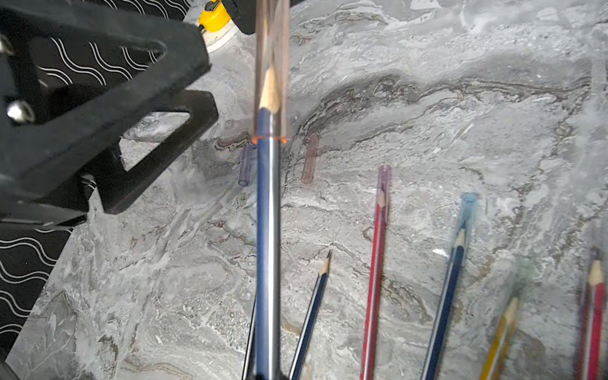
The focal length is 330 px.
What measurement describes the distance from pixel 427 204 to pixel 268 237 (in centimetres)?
18.4

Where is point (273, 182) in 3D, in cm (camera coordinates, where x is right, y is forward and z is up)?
(-1.0, 10.0, 0.2)

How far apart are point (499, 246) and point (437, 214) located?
42 millimetres

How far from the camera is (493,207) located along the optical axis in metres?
0.230

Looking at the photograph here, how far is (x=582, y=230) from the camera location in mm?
204

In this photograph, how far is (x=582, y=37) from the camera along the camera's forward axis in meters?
0.261

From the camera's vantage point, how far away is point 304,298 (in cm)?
25.9

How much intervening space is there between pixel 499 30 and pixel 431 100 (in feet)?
0.246

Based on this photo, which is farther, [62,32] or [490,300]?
[490,300]

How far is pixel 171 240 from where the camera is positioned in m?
0.367

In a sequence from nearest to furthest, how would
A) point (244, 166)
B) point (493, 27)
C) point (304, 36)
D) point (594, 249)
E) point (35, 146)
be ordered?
point (35, 146)
point (594, 249)
point (493, 27)
point (244, 166)
point (304, 36)

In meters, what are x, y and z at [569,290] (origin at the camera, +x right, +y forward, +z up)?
(0.144, 0.193, -0.052)

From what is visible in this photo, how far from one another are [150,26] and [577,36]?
29.1 cm

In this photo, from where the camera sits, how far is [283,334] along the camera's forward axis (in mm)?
252

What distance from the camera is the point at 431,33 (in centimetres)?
33.2

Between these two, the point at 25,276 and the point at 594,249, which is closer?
the point at 594,249

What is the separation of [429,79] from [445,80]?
1.4 centimetres

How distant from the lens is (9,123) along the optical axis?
0.102 m

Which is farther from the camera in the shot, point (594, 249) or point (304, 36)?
point (304, 36)

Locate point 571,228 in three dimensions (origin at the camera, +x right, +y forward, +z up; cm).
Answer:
(15.4, 20.6, -2.1)

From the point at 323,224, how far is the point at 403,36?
0.645 ft

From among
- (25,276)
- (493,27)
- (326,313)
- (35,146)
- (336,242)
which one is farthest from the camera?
(25,276)

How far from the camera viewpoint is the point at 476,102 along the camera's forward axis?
0.275m
